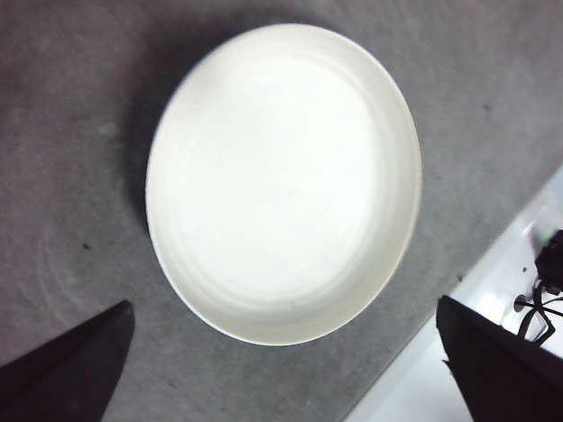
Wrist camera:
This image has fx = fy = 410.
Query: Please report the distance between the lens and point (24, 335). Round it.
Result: Point (24, 335) sits 0.24 m from the camera.
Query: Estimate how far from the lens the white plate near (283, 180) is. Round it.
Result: By my estimate, the white plate near (283, 180) is 0.29 m from the camera.
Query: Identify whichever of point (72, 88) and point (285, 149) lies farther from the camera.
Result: Of the two, point (72, 88) and point (285, 149), the farther is point (285, 149).
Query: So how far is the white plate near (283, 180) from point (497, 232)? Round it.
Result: The 3D distance between the white plate near (283, 180) and point (497, 232) comes to 0.26 m.
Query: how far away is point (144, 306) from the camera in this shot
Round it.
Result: Looking through the camera, point (144, 306) is about 0.27 m away.
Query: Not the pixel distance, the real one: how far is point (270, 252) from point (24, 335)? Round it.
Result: The actual distance between point (270, 252) and point (24, 335) is close to 0.16 m.
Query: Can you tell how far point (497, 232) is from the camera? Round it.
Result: Point (497, 232) is at a depth of 0.42 m.
